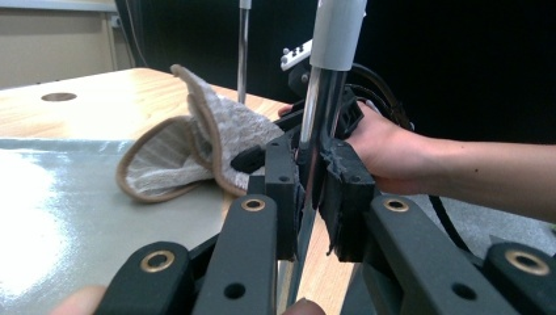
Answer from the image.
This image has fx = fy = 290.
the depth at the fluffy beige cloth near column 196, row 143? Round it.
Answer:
The fluffy beige cloth near column 196, row 143 sits 11 inches from the camera.
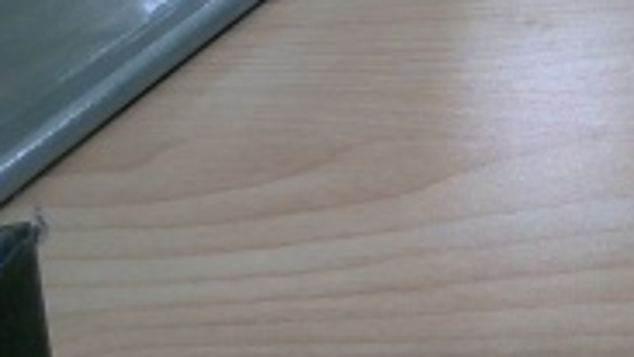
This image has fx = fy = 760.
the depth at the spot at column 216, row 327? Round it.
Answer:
The spot at column 216, row 327 sits 6 inches from the camera.
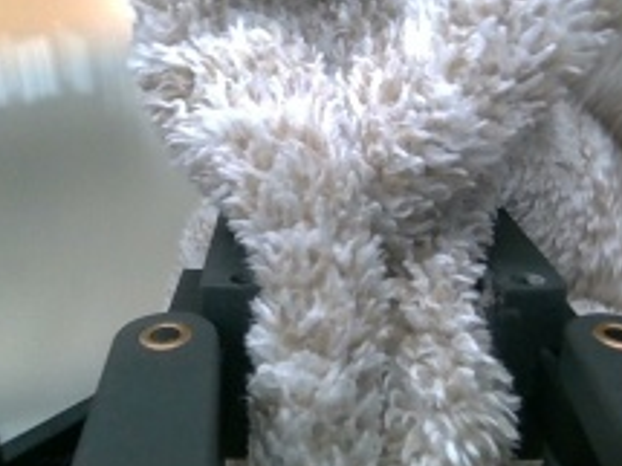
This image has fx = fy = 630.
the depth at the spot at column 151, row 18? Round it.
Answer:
The spot at column 151, row 18 sits 3 inches from the camera.
